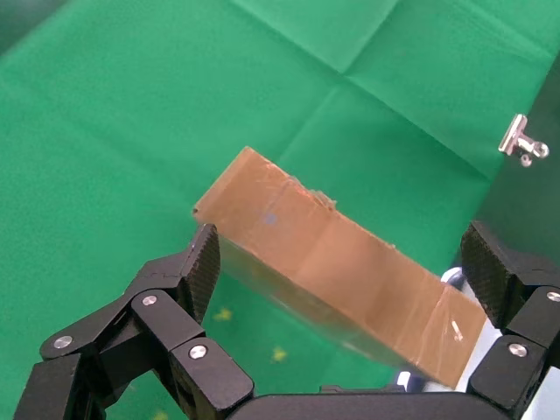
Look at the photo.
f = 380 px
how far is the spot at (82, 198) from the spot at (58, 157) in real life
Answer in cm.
5.3cm
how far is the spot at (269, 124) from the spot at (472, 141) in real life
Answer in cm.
30.5cm
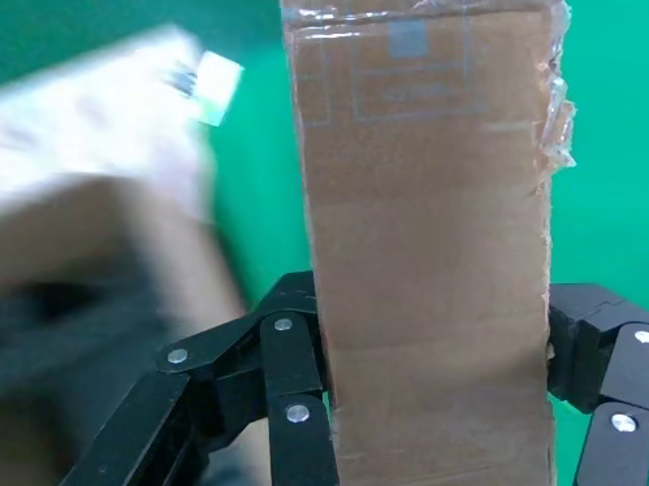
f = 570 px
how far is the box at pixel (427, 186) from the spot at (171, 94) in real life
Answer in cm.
50.8cm
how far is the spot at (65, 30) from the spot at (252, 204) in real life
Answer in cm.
25.4cm
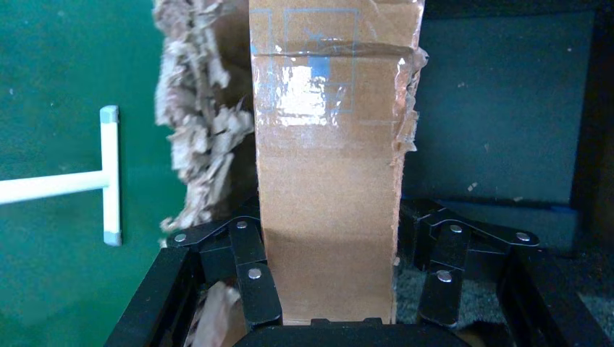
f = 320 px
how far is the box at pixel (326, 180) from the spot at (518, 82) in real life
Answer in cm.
25.6cm
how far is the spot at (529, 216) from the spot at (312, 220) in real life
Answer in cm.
25.1cm
